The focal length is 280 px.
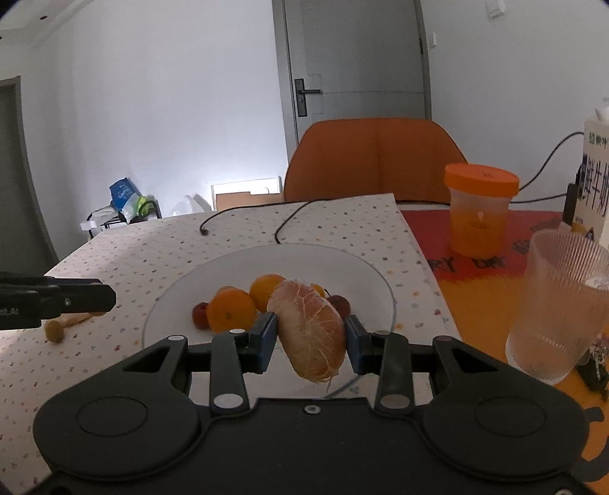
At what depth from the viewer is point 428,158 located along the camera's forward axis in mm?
656

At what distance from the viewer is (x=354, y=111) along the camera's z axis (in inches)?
59.24

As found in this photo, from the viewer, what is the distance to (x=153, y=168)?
172.9cm

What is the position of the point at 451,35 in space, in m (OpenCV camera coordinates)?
(0.660, -1.027, 0.935)

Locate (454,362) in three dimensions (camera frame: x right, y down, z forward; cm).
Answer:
(4.0, 3.2, 7.0)

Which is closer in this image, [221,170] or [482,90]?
[482,90]

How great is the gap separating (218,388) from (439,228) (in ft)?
1.383

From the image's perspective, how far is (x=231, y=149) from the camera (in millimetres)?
1658

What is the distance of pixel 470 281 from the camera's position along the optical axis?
0.935 ft

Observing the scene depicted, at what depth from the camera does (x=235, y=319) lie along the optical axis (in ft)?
0.717

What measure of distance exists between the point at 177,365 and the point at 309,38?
1772mm

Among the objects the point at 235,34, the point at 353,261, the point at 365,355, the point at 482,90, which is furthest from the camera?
the point at 235,34

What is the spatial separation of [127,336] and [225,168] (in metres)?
1.644

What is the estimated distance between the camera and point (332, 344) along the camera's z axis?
0.119m

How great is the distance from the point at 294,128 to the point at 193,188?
0.789 m

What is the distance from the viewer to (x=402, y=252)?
344 millimetres

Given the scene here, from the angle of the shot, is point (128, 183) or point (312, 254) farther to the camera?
point (128, 183)
